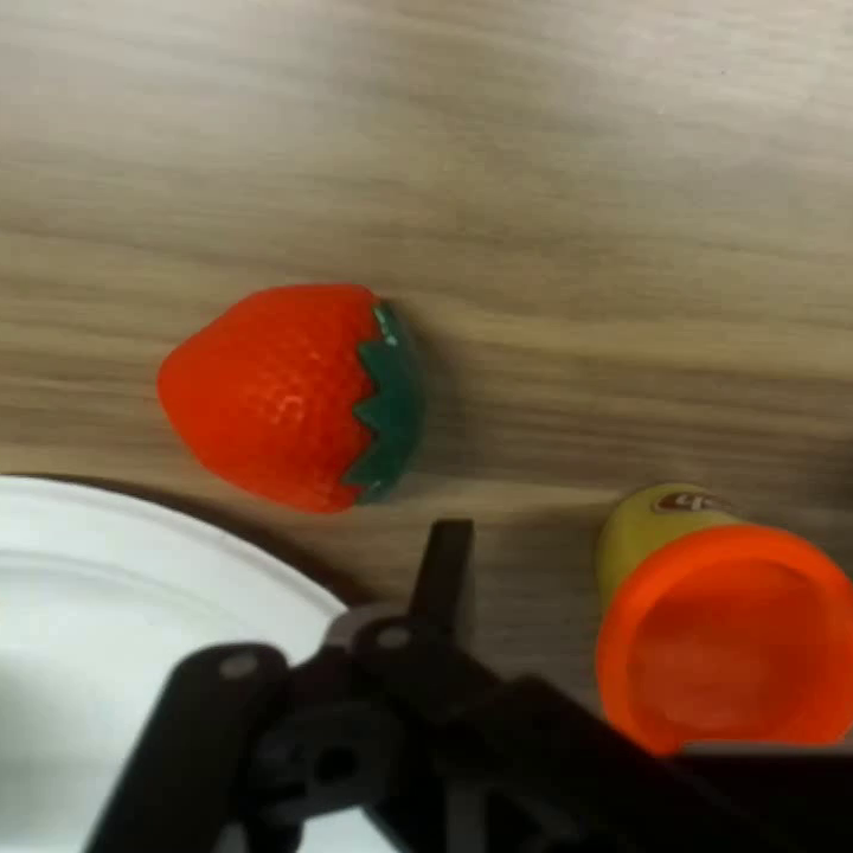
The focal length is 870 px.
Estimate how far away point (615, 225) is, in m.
0.191
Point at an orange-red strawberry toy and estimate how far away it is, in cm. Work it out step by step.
Pixel: (280, 398)
Opposite edges: (174, 430), (421, 373)
Size in the image = sqrt((421 - 174)**2 + (430 - 373)**2) = 253 px
Actual size ~ 4.7 cm
Distance = focal length * actual size / size in the image = 870 * 4.7 / 253 = 16.2 cm
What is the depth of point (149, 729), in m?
0.096
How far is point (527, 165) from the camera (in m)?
0.186
